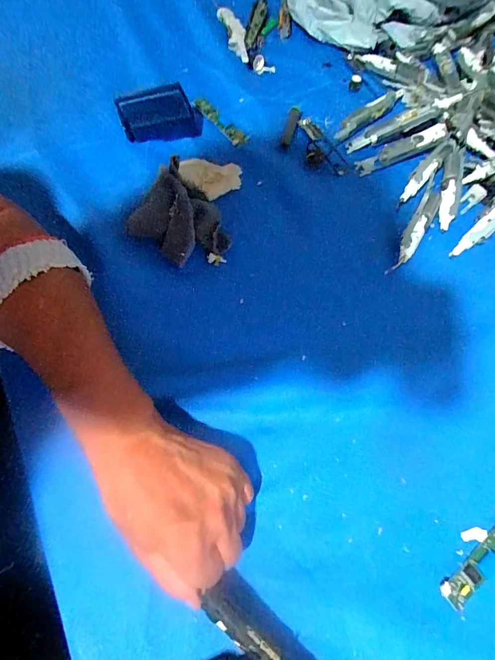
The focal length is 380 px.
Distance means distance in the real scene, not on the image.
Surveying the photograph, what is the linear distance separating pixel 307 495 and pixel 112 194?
354 mm

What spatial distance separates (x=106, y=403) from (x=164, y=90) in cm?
34.8

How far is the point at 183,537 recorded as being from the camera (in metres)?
0.23

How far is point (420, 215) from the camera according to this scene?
0.39m

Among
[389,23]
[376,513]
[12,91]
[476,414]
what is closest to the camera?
[376,513]

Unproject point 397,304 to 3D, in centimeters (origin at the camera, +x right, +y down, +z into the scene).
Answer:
(14.2, -2.4, 35.9)

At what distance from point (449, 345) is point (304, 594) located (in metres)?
0.24

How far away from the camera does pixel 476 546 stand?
0.28 meters

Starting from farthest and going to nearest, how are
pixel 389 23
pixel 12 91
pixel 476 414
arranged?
pixel 389 23 → pixel 12 91 → pixel 476 414

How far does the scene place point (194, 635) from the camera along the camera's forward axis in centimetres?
25.9

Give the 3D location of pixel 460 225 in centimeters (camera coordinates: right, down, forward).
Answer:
(22.4, -10.9, 39.8)

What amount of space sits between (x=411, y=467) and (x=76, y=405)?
0.26 meters

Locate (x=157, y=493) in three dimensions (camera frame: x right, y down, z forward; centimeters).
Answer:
(-5.7, 10.4, 24.0)

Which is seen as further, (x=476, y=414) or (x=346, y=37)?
(x=346, y=37)

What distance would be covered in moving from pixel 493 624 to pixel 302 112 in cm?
51.5

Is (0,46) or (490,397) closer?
(490,397)

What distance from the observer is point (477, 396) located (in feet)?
1.09

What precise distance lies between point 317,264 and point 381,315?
8.0cm

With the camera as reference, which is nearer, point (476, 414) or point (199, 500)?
point (199, 500)

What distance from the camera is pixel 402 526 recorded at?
0.955 feet

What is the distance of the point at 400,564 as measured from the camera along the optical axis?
0.28 m

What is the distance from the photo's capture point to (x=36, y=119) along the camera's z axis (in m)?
0.47

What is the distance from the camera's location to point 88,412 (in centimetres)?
26.4
